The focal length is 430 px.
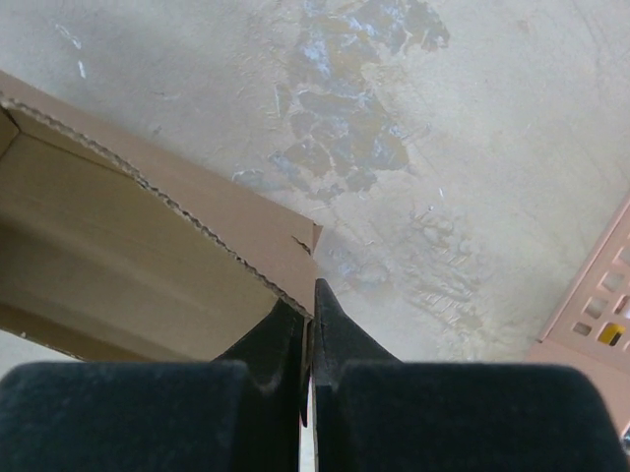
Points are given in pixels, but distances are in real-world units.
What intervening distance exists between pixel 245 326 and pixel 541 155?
234 millimetres

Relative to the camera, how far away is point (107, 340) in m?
0.25

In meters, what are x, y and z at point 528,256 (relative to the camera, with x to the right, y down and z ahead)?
(0.152, 0.014, 0.305)

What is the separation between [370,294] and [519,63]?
7.34 inches

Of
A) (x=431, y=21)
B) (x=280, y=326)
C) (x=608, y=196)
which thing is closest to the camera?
(x=280, y=326)

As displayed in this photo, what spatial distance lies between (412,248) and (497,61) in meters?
0.14

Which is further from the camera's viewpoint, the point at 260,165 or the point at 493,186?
the point at 493,186

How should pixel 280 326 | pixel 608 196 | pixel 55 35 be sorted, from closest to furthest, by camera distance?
pixel 280 326
pixel 55 35
pixel 608 196

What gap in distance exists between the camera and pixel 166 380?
1.30 inches

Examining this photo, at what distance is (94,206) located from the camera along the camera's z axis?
242 millimetres

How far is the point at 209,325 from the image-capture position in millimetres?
257

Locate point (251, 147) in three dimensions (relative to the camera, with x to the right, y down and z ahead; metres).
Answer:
(-0.039, -0.055, 0.265)

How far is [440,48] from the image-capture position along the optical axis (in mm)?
280

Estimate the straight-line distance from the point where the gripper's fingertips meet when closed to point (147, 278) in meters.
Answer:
0.14

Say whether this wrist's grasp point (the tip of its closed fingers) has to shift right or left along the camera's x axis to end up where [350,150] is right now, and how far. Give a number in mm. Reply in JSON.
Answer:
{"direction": "right", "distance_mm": 26}

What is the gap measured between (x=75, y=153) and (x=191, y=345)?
0.13 metres

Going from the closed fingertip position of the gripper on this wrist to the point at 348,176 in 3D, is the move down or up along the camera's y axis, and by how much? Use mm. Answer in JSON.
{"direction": "up", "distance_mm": 56}

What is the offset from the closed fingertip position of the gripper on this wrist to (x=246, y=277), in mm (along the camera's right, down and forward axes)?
(-39, 8, 110)

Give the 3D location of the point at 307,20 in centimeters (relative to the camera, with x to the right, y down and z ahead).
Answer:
(-0.5, -13.3, 26.4)

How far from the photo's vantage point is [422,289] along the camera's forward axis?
11.56 inches

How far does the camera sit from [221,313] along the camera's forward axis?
10.16 inches

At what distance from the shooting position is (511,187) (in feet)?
0.98

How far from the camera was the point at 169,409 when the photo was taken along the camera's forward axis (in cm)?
3.2

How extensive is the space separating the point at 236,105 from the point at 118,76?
0.07 m

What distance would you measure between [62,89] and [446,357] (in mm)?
298

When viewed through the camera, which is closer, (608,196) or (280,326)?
(280,326)

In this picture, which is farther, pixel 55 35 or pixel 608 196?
pixel 608 196
